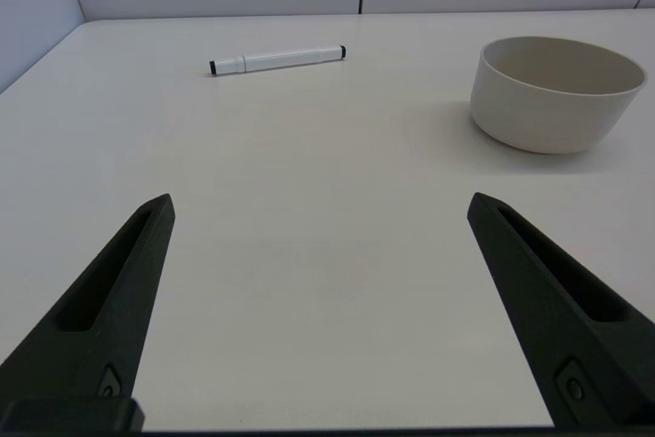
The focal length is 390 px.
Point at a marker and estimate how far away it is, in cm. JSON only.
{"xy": [251, 62], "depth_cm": 42.4}
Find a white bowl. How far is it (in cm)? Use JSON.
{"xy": [532, 93], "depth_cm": 26.9}
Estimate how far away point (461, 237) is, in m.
0.242
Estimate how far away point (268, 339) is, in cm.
19.3
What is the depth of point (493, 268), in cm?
10.6
